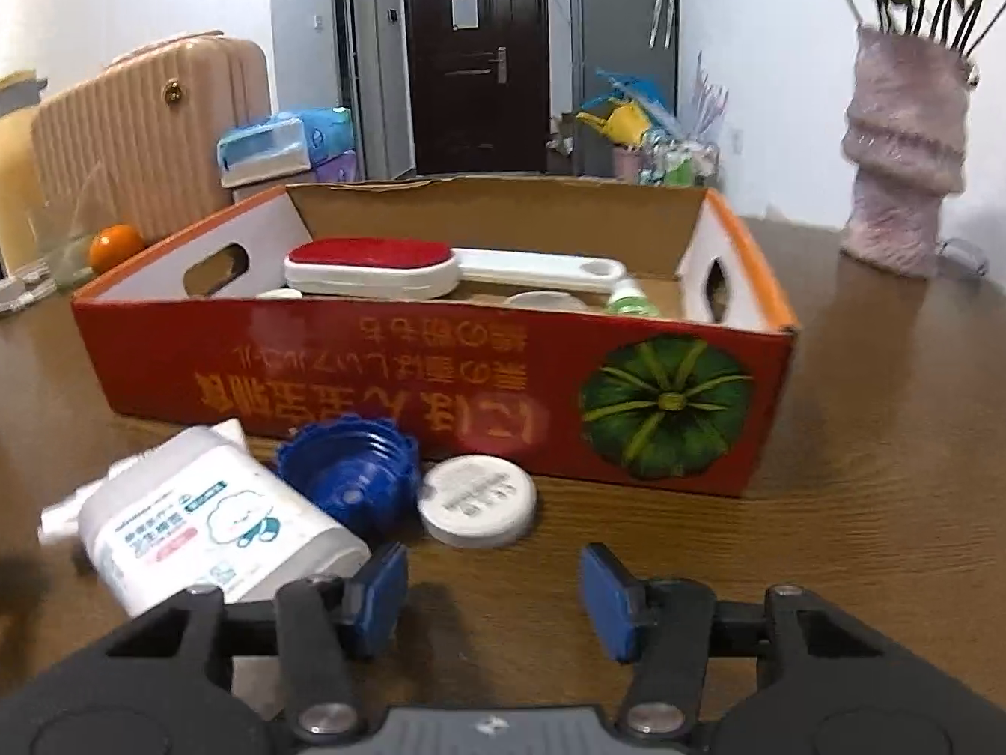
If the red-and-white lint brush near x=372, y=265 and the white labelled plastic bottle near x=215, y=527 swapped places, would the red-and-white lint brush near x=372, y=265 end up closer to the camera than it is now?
yes
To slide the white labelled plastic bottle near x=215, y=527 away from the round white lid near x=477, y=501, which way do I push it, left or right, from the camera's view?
left
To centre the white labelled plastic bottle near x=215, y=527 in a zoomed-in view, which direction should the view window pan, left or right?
left
